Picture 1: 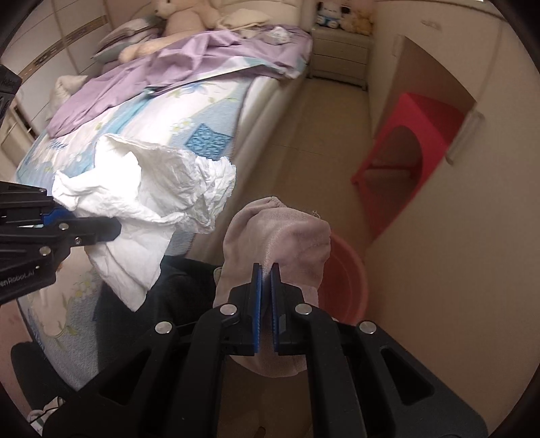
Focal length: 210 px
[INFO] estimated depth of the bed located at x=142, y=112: 50.0 centimetres
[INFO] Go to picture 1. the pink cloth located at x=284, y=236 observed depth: 12.6 centimetres
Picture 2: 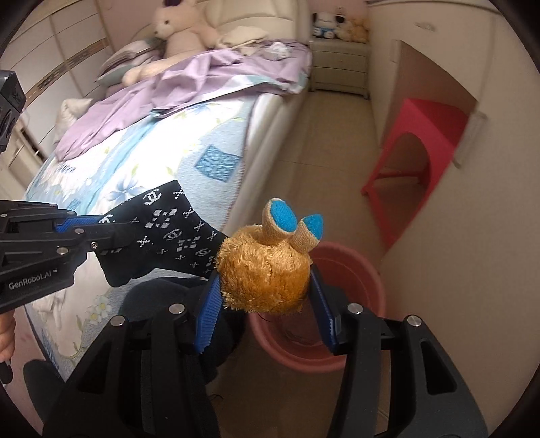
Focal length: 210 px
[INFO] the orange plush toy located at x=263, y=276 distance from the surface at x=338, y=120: 125.9 centimetres
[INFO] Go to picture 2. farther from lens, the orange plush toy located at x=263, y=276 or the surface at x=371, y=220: the surface at x=371, y=220
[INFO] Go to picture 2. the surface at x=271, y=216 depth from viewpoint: 9.6 centimetres
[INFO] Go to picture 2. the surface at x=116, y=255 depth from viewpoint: 12.4 centimetres
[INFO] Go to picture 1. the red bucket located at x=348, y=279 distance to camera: 41.4 centimetres
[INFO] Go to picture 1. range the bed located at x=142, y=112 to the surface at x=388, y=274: 79.8 centimetres
